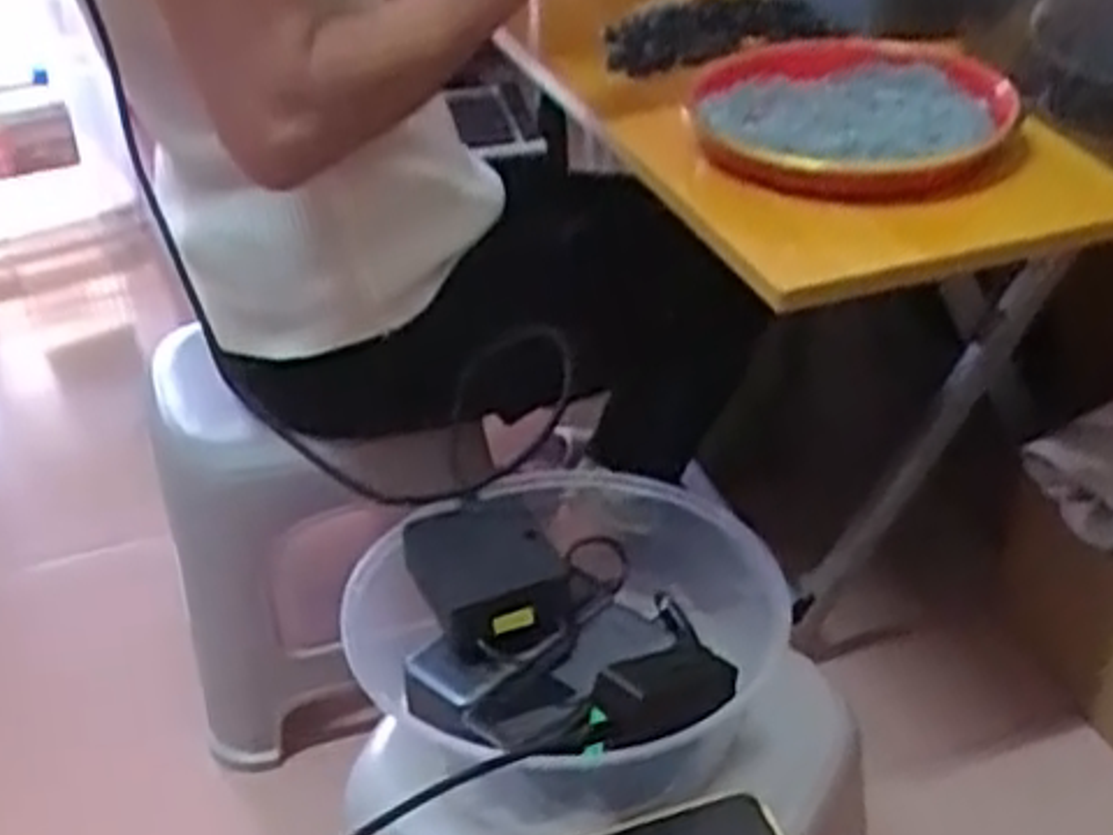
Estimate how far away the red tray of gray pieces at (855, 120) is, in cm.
93.9
